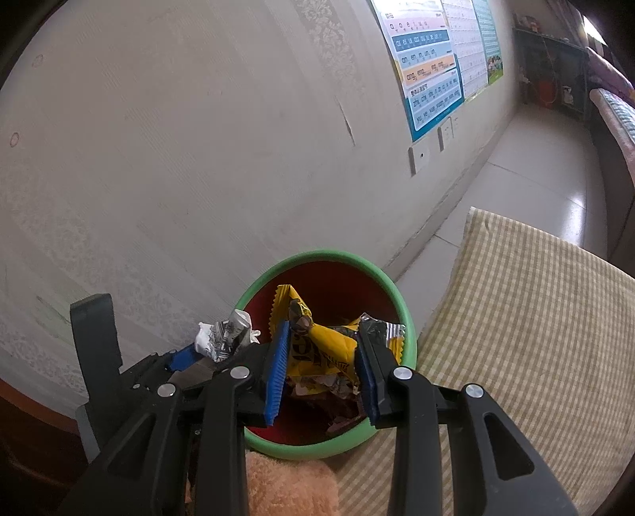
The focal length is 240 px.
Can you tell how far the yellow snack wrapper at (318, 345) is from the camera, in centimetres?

11.0 centimetres

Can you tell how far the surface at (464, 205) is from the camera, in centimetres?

84.5 centimetres

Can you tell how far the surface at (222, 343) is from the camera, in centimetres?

20.6 centimetres

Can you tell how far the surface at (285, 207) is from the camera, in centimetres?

41.1 centimetres

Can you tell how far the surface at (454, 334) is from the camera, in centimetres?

21.7 centimetres

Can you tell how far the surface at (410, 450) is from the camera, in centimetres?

4.3 centimetres

